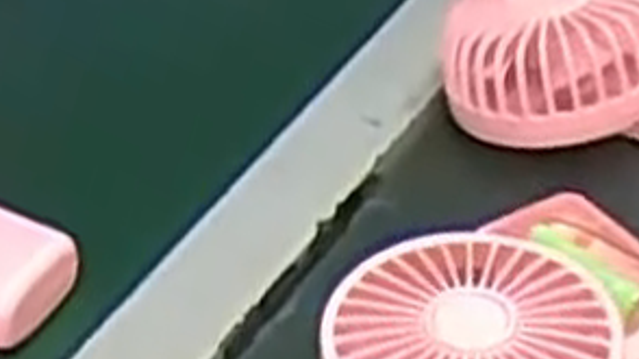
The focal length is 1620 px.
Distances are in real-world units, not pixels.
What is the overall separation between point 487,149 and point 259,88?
0.267 metres

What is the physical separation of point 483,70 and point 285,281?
4.36 inches

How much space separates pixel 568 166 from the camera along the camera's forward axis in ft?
1.967

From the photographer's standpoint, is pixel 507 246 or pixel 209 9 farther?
pixel 209 9

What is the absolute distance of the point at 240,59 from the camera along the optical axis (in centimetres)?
85.3

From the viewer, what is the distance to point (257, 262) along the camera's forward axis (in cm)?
56.8

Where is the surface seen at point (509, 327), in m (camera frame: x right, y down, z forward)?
(0.055, 0.043, 0.480)

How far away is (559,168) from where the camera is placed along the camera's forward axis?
60.0cm

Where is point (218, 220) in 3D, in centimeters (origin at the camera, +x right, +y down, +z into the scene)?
(-3.6, 1.4, 57.1)

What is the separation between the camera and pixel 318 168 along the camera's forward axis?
1.961 ft

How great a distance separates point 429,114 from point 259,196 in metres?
0.075

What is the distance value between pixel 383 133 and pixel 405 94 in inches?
0.79

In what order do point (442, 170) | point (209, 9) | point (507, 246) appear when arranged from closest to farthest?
point (507, 246), point (442, 170), point (209, 9)

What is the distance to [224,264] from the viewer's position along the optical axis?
56.2 cm

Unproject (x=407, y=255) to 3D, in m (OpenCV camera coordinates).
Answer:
(0.027, 0.024, 0.508)

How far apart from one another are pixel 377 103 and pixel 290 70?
23.9 cm

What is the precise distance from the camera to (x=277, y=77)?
85.1 cm

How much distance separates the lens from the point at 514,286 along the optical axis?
0.495 meters

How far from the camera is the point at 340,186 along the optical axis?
23.58 inches

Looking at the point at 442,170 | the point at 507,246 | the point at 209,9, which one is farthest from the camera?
the point at 209,9
